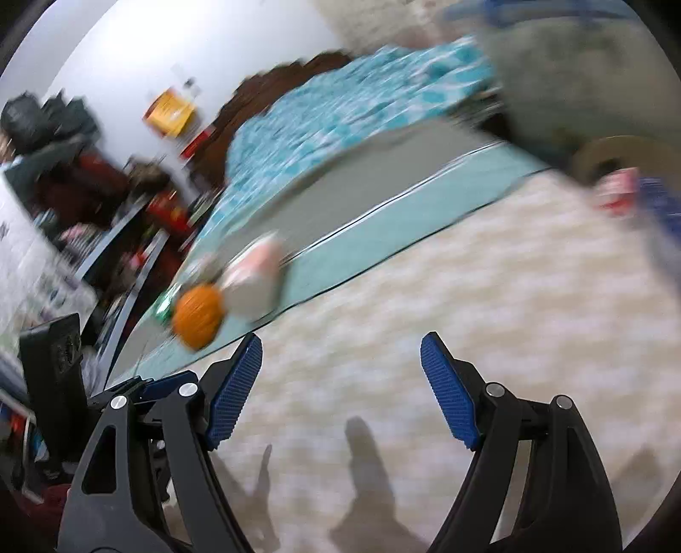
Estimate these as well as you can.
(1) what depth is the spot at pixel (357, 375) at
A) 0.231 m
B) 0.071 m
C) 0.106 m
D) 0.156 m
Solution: D)
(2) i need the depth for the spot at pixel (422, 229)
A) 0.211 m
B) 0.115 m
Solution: A)
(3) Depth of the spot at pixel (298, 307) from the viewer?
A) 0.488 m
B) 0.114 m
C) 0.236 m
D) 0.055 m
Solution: C)
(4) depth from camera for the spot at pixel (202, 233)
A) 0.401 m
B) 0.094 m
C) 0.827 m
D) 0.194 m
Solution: C)
